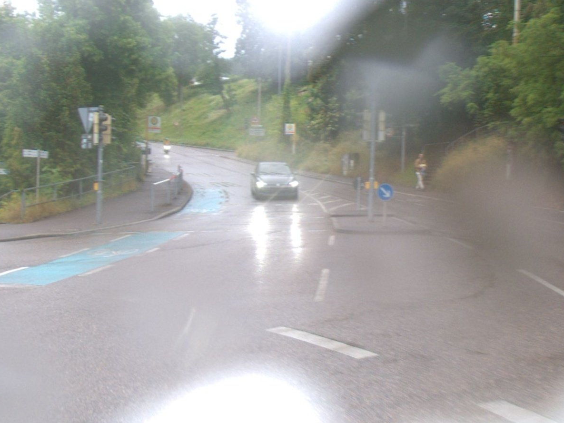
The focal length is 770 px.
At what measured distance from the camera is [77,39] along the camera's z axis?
28990 millimetres

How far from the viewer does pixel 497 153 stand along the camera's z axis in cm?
3506

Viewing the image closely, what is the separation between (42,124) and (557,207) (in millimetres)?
18240

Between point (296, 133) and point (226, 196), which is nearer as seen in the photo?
point (226, 196)

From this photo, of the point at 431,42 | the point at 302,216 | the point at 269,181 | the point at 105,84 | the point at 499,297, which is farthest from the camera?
the point at 431,42

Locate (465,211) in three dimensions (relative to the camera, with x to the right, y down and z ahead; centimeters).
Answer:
(623, 2, 2581)

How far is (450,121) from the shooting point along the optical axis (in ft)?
151

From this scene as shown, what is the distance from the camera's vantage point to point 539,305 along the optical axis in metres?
9.11

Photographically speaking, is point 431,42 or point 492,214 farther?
point 431,42

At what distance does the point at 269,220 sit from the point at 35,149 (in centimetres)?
813

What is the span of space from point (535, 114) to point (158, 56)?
770 inches

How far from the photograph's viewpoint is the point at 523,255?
551 inches

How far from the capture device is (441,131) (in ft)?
148

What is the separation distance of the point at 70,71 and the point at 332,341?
22.2 m

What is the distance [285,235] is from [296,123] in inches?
2036

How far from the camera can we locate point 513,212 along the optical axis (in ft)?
84.2

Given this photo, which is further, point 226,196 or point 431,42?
point 431,42

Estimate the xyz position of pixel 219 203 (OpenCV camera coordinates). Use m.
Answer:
(-2.27, -0.27, 28.31)

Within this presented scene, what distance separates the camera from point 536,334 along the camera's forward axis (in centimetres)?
744

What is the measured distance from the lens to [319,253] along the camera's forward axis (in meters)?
14.1

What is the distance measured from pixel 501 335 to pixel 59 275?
7233 mm

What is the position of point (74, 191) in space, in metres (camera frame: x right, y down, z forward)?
(-7.14, -0.66, 26.98)

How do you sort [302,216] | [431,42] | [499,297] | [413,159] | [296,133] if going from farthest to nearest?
[296,133] > [413,159] > [431,42] > [302,216] > [499,297]
